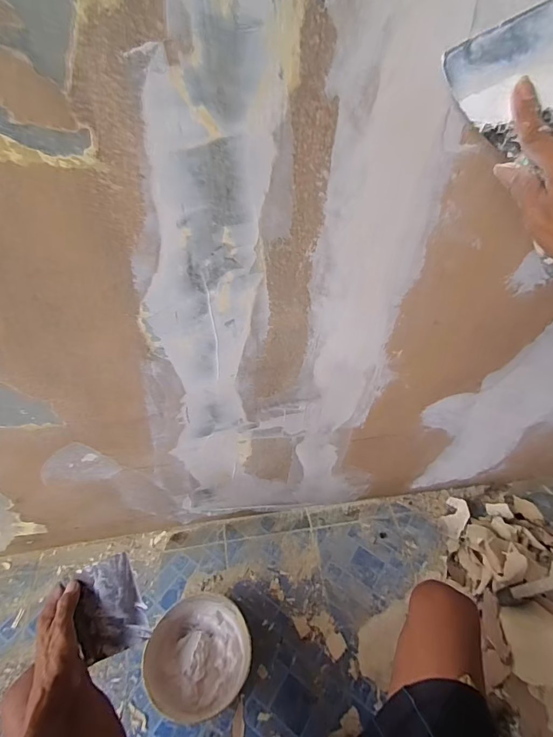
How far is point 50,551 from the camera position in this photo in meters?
0.90

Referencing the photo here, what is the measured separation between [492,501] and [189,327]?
3.016 ft

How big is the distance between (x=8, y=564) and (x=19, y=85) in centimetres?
96.0

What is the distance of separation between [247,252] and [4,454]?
1.672ft

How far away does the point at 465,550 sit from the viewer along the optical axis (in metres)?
0.91

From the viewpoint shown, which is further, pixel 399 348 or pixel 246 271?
pixel 399 348

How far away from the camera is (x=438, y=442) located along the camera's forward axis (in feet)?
2.64

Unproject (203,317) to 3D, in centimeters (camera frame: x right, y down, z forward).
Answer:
(-8.7, -6.1, 47.3)

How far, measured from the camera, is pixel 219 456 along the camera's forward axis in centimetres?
72.3

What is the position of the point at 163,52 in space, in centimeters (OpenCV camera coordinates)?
(-8.1, -22.8, 28.8)

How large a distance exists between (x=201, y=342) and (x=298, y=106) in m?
0.28

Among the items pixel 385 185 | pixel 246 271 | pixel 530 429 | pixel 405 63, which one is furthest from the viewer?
pixel 530 429

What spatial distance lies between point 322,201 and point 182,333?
0.22 m

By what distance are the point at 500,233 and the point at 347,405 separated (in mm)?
331

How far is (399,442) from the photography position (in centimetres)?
78.8

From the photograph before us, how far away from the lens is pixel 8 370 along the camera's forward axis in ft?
1.59

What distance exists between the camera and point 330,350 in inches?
21.75

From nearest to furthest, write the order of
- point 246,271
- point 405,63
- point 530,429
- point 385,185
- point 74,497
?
point 405,63, point 385,185, point 246,271, point 74,497, point 530,429

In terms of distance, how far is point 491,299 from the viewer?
54.1 cm

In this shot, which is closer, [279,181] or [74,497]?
[279,181]

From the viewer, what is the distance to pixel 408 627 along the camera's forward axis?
602mm

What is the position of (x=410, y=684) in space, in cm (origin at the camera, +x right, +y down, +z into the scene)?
(18.6, 43.9, 55.3)

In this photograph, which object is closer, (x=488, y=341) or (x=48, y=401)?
(x=48, y=401)
